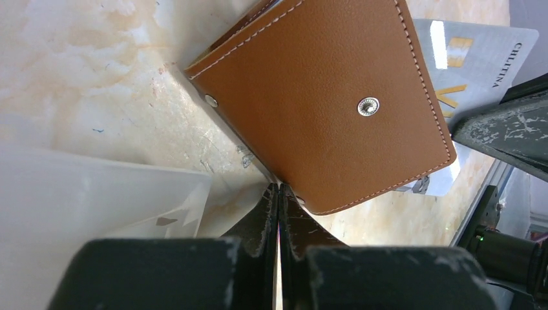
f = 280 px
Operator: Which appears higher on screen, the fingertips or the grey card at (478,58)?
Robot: The grey card at (478,58)
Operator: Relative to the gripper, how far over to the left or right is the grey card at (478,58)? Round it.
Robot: Right by 8 centimeters
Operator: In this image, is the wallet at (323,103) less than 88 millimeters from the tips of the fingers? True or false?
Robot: True
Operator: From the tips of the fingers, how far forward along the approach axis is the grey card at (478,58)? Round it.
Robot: 2 centimeters
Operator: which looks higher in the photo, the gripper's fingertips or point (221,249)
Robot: The gripper's fingertips
